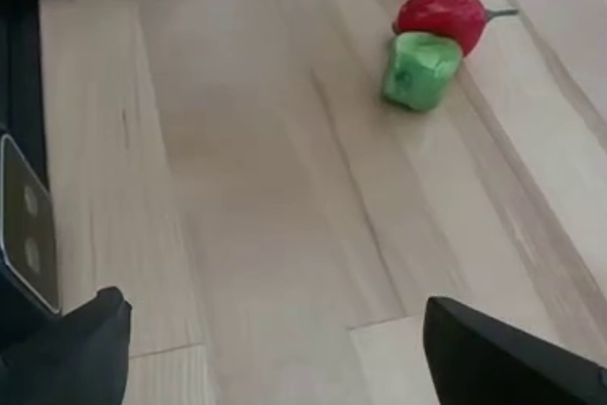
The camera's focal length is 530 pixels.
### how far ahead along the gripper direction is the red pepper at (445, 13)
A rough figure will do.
In the pointing direction, the distance still to close between the jaws and the red pepper at (445, 13) is 14 cm.

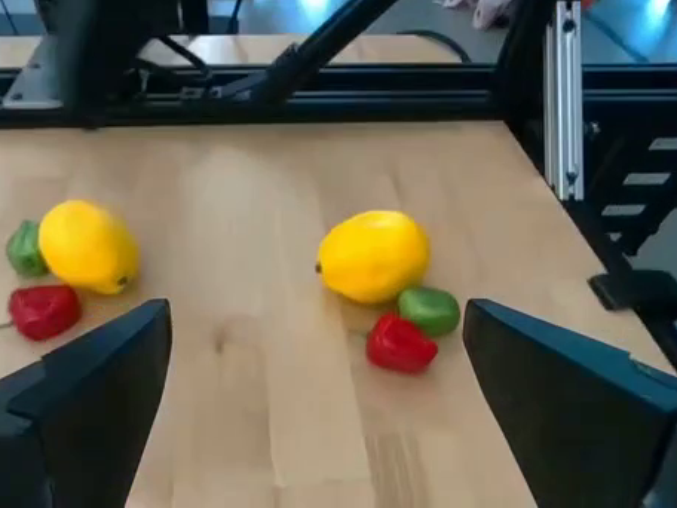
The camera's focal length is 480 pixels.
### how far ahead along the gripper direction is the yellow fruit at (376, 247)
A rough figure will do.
In the pointing direction, the distance still to close between the jaws and the yellow fruit at (376, 247) is 16 cm.

